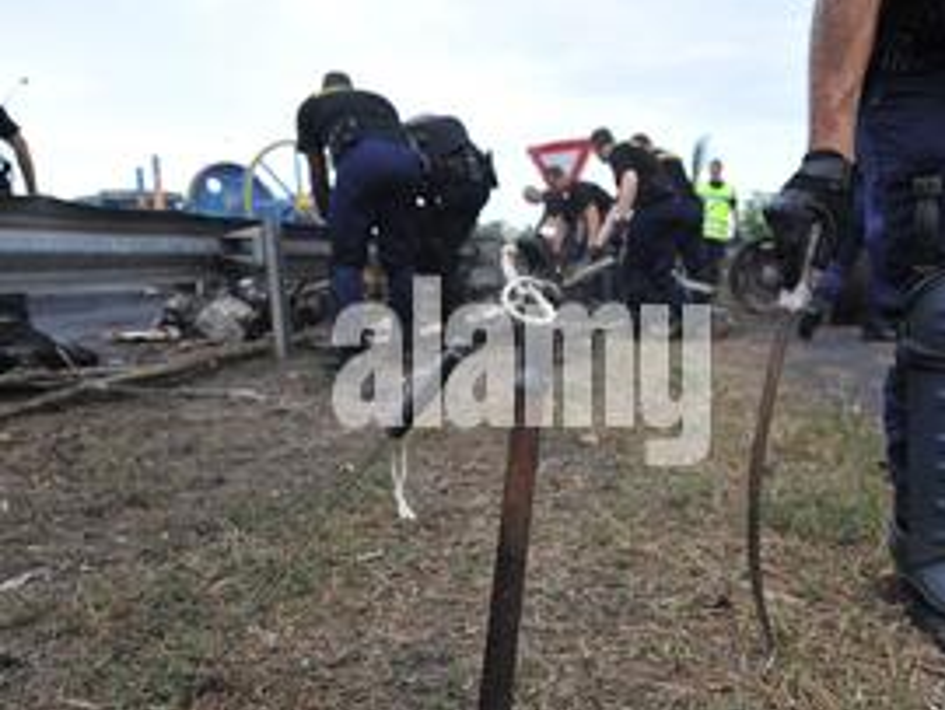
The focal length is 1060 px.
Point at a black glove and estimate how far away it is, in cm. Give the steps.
Location: (813, 211)
Edge pixels: (785, 285), (834, 155)
Apparent size = sqrt((834 - 785)^2 + (285 - 155)^2) = 139 px
Actual size: about 15.7 cm
Distance from the camera = focal length * actual size / apparent size = 1060 * 15.7 / 139 = 119.7 cm
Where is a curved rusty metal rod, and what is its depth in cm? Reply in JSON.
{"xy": [502, 652], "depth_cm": 95.1}
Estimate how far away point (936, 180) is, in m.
1.285
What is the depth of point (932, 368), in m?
1.335
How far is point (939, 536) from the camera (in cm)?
135.0
